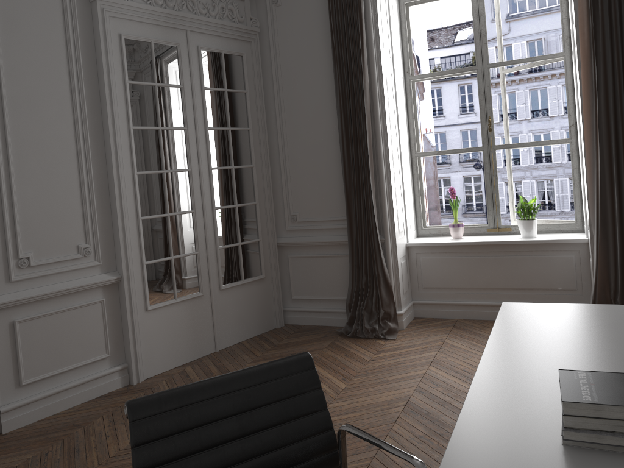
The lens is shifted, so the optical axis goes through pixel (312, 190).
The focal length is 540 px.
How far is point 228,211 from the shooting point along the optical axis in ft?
15.1

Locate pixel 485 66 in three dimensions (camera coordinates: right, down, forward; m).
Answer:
(1.56, -1.11, 4.84)

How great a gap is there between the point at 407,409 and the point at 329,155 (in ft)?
7.77

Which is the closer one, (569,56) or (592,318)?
(592,318)

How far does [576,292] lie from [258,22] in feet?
11.8

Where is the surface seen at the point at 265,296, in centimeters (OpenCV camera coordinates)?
(-42, 96, 488)

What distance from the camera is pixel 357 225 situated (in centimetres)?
465

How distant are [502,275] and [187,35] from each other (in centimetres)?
330

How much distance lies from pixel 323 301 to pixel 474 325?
1.33 m

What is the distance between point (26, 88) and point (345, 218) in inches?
105

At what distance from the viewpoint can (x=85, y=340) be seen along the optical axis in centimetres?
364

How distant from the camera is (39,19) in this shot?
3523mm

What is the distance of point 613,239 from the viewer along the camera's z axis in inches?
149

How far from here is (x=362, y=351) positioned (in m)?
4.12

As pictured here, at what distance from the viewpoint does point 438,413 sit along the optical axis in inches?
118

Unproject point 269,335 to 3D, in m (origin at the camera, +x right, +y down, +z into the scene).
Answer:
(-0.37, 1.28, 4.76)

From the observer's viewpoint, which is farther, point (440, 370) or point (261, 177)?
point (261, 177)

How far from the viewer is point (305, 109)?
489 cm

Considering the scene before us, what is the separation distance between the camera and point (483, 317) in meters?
4.67

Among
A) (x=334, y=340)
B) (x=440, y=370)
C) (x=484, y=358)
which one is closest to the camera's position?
(x=484, y=358)

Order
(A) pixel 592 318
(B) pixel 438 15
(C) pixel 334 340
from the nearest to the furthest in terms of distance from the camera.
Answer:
(A) pixel 592 318
(C) pixel 334 340
(B) pixel 438 15

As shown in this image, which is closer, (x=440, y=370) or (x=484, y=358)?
(x=484, y=358)

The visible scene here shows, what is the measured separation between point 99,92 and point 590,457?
3627 mm
